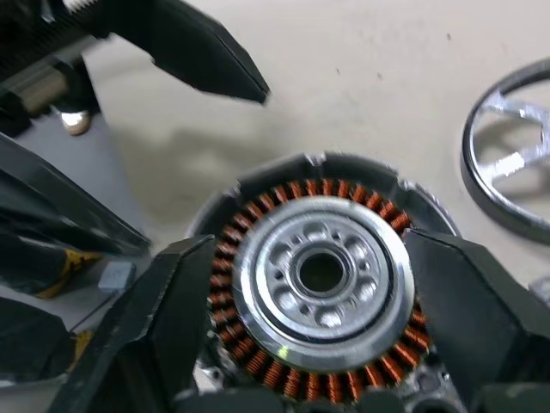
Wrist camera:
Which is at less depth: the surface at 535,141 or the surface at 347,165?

The surface at 347,165

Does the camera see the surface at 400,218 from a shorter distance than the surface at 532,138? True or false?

True

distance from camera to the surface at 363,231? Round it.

About 12 cm

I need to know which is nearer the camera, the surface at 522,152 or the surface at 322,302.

The surface at 322,302

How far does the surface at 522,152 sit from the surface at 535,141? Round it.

About 1 cm

